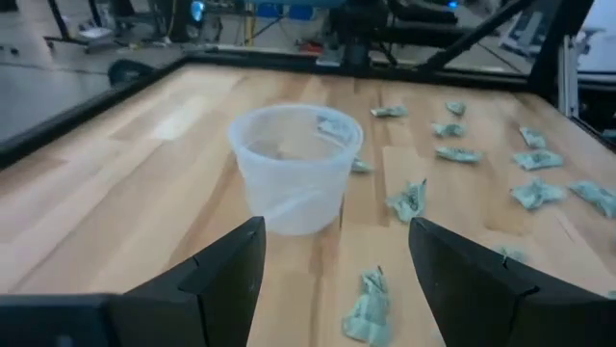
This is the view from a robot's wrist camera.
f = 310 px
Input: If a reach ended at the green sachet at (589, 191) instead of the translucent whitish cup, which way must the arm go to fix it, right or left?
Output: Left
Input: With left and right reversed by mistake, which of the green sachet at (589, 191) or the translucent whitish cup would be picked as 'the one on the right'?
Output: The translucent whitish cup
